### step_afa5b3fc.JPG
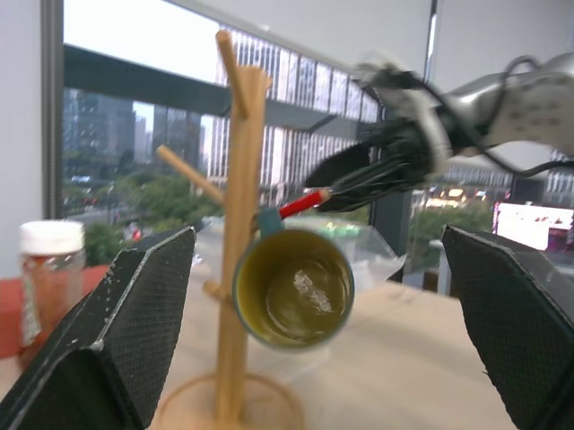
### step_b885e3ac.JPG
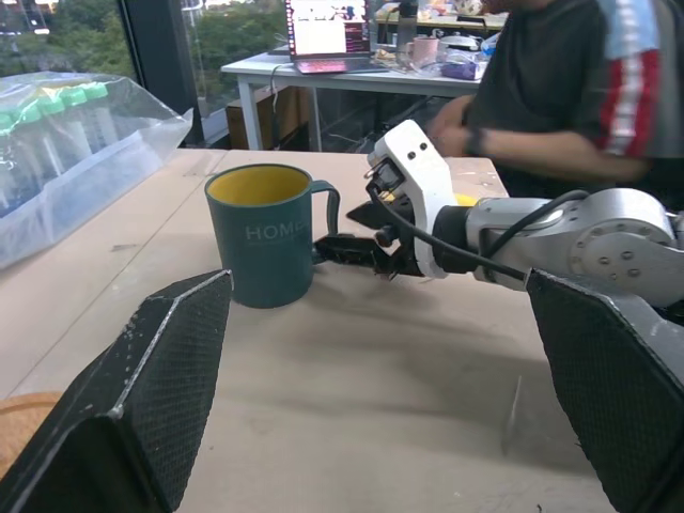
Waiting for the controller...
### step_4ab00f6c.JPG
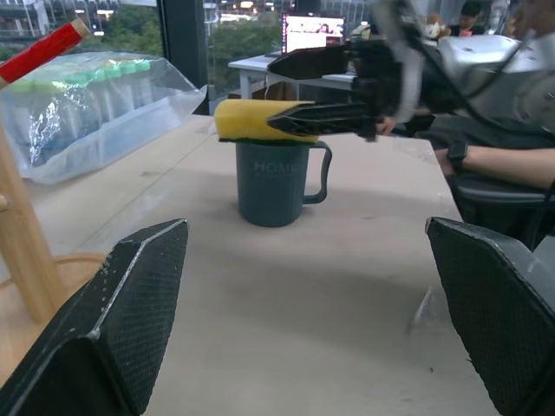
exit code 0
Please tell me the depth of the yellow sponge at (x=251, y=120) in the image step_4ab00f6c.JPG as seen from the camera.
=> 29.9 centimetres
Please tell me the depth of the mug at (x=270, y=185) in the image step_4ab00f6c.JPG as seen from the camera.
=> 33.9 centimetres
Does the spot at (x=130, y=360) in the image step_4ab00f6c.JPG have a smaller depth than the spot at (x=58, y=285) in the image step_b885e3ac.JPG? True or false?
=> true
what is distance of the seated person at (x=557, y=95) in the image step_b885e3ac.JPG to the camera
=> 83.5 centimetres
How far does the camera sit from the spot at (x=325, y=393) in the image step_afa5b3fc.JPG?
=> 34.8 centimetres
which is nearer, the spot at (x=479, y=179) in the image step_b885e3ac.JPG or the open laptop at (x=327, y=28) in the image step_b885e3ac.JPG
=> the spot at (x=479, y=179) in the image step_b885e3ac.JPG
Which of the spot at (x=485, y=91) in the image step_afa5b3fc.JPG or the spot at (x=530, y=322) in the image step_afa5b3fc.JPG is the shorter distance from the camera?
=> the spot at (x=530, y=322) in the image step_afa5b3fc.JPG
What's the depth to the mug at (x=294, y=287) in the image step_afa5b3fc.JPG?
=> 26.7 centimetres
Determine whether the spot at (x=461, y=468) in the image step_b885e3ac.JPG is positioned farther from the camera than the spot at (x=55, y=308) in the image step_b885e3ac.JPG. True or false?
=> false
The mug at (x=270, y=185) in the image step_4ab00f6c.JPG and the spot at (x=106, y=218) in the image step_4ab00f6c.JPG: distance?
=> 18.8 centimetres
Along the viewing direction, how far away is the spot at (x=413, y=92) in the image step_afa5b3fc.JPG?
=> 27.5 centimetres
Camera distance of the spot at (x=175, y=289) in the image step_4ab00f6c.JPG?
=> 8.8 centimetres
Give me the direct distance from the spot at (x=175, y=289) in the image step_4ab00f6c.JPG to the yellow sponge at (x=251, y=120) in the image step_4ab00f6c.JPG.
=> 23.3 centimetres
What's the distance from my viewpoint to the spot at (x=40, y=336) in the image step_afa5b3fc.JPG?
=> 32.5 centimetres
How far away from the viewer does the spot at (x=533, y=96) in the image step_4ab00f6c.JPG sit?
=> 24.6 centimetres
